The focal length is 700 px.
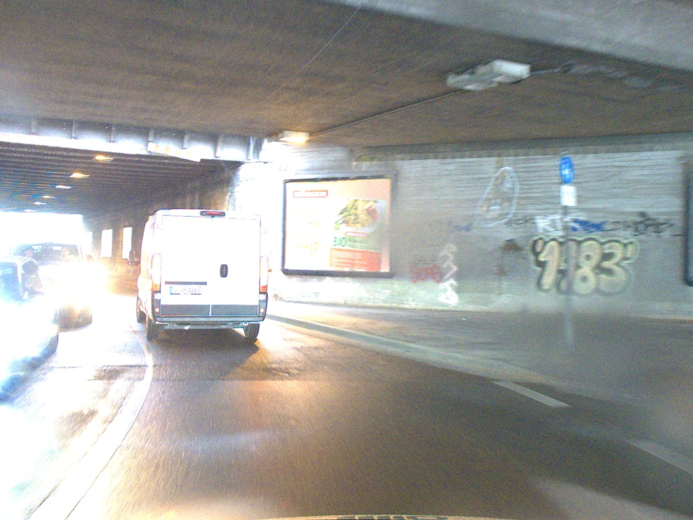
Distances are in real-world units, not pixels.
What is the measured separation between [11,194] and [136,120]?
24.7 meters

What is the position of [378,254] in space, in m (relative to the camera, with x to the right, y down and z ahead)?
(0.91, -0.15, 20.03)

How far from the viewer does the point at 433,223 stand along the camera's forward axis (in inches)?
760

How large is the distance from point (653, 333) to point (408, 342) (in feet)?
16.2

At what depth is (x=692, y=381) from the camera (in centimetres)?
847

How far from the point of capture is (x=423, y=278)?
19.4 meters

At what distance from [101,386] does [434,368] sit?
4.46m

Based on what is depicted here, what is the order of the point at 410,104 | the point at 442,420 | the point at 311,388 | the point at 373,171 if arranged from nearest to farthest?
the point at 442,420
the point at 311,388
the point at 410,104
the point at 373,171

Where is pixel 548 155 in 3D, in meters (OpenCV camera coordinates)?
(5.17, -2.54, 17.78)

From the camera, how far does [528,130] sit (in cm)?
1656

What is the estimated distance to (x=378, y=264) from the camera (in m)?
20.0

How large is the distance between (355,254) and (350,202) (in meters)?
1.48

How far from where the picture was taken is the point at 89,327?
1511cm

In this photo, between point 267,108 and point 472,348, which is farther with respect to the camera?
point 267,108

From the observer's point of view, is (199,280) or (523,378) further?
(199,280)

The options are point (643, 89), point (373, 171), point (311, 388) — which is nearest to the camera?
point (311, 388)

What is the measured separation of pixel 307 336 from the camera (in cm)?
1369

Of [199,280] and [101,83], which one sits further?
[101,83]

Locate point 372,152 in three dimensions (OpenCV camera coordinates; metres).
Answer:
(0.77, -2.97, 20.25)

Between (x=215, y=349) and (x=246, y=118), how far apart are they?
5.87 metres

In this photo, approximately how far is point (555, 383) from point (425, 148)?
448 inches

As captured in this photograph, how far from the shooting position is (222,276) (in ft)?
38.5

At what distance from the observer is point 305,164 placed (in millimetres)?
21295
